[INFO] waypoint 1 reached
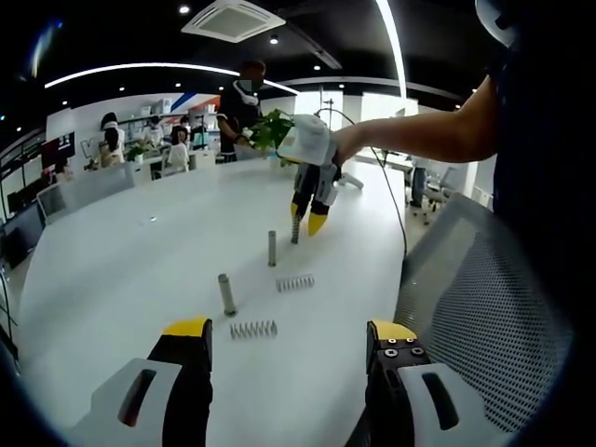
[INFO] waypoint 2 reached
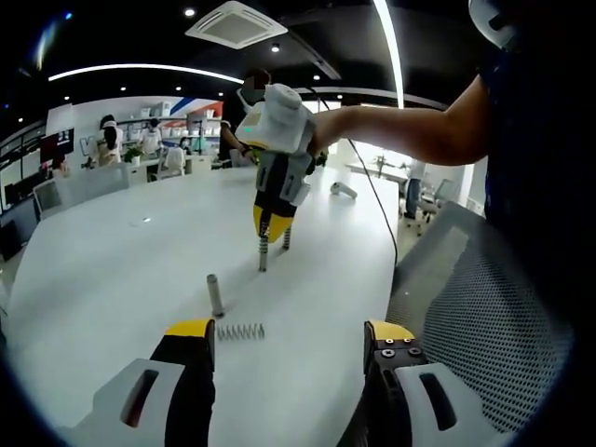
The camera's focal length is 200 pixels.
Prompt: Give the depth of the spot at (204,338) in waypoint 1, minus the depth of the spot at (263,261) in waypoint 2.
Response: -8.7 in.

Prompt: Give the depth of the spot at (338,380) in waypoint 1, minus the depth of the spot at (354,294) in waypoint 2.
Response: -4.9 in.

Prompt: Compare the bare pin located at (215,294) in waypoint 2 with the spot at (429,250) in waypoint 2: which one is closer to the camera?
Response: The bare pin located at (215,294) in waypoint 2.

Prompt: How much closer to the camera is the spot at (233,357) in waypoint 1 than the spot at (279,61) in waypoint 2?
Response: 118.3 in.

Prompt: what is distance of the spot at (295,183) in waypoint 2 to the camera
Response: 9.6 in.

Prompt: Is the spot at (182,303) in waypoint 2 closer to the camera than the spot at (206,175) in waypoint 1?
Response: Yes.

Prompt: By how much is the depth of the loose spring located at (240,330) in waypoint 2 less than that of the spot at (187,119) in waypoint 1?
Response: 131.4 in.

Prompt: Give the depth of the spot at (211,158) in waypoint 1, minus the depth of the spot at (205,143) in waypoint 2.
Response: -29.0 in.

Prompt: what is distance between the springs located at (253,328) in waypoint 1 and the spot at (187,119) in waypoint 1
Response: 193.0 in.

